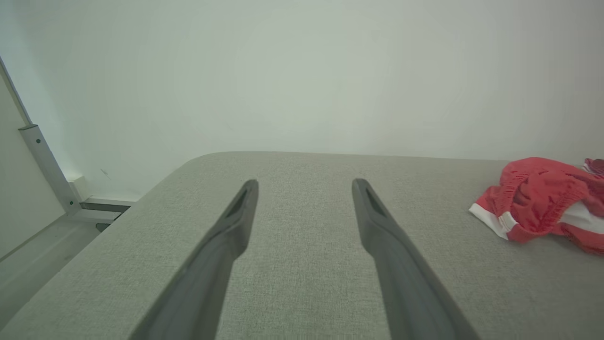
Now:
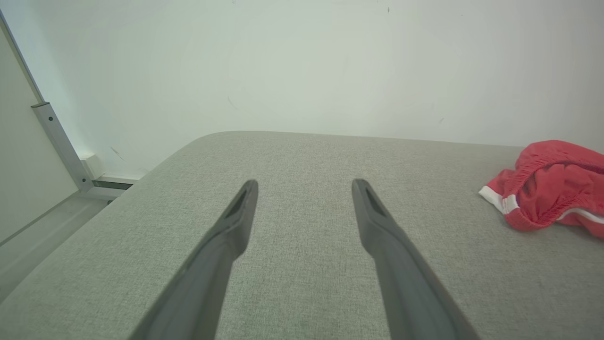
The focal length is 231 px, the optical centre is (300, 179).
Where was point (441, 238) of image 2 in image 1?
[437, 257]
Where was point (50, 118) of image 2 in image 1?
[37, 140]
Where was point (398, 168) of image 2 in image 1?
[391, 187]
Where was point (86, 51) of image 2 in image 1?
[76, 74]
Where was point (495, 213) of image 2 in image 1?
[485, 230]
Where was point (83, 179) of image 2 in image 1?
[70, 202]
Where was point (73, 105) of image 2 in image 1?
[62, 126]
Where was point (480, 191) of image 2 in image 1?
[470, 209]
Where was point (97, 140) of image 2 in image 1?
[86, 162]
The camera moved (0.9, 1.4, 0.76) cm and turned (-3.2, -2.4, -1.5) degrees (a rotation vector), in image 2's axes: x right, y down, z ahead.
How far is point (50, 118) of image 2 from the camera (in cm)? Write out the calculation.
In image 1: (37, 140)
Lens distortion: too large to triangulate
Depth by eye ≈ 64.9 cm
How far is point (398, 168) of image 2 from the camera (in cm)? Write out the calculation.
In image 1: (391, 187)
Lens distortion: small
With the camera's turn undone = (391, 187) rotated by (3.2, 2.4, 1.5) degrees = (402, 177)
Shift in y = 177 - 168 = 9 px, too small to triangulate
Depth by eye ≈ 35.3 cm
